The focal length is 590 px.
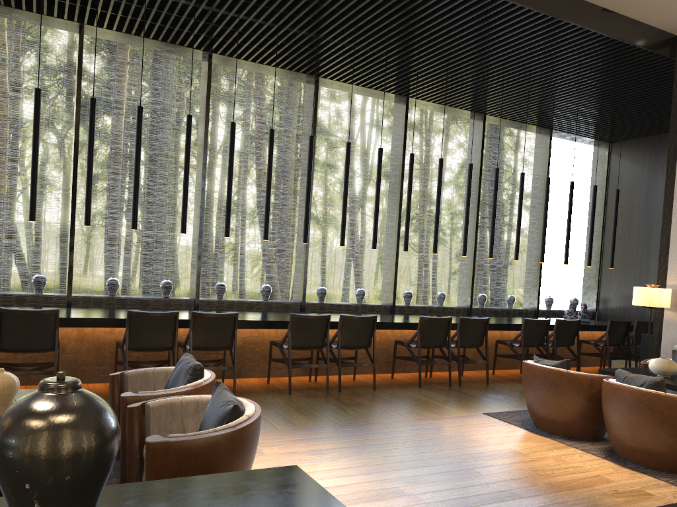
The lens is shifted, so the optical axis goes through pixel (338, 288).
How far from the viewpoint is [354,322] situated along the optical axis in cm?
633

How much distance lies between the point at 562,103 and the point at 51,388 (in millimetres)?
8689

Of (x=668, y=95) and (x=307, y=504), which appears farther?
(x=668, y=95)

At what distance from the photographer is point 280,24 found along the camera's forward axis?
259 inches

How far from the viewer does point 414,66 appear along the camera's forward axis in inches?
295

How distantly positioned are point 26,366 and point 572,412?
15.7ft

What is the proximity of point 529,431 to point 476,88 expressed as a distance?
15.9 feet

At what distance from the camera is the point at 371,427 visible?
4928 mm

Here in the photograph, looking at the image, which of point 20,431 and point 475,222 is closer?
point 20,431

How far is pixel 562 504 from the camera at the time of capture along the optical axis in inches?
138

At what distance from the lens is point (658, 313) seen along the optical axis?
670 centimetres

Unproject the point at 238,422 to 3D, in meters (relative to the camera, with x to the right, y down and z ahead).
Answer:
(-0.46, 0.62, 2.72)

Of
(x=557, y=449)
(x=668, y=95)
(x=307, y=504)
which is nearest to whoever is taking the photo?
(x=307, y=504)

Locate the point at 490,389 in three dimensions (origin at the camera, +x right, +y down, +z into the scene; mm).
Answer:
(1781, 1196, 6872)

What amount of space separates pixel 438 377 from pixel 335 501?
5.56 metres

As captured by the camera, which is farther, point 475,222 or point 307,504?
point 475,222

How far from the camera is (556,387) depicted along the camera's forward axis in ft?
16.0

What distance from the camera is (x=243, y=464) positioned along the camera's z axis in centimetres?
271

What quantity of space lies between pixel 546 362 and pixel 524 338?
2568 millimetres

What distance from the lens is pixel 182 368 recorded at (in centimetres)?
373

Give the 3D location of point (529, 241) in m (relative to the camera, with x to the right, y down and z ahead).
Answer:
(3.43, -0.83, 10.48)

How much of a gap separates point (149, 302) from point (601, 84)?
21.3ft

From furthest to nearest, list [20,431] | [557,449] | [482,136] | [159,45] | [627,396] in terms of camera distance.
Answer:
1. [482,136]
2. [159,45]
3. [557,449]
4. [627,396]
5. [20,431]
